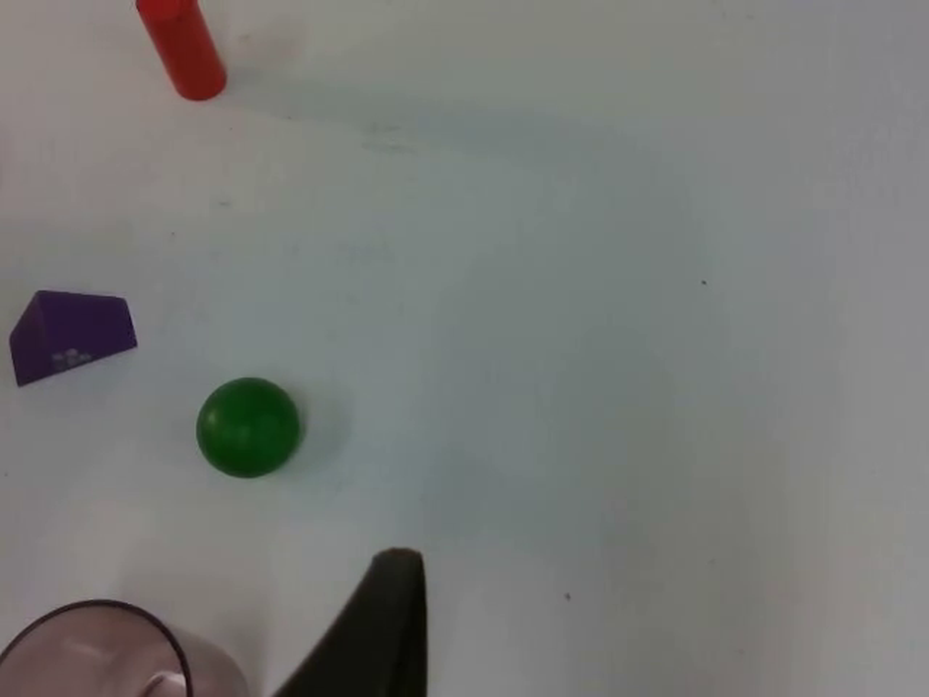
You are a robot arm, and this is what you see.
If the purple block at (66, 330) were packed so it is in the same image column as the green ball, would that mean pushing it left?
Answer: no
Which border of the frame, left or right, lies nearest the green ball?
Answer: left
